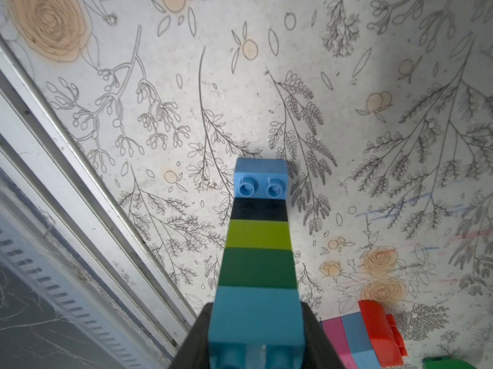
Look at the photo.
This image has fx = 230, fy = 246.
Forward gap along the tool axis between gripper tips and the light blue brick at 361,348? Answer in m. No need to be exact.
0.05 meters.
left or right of the gripper, the light blue brick at 361,348?
Right.
Would the jaws have to travel up or down in the wrist-cam image to be aimed directly at the light blue brick at 361,348?
Down.
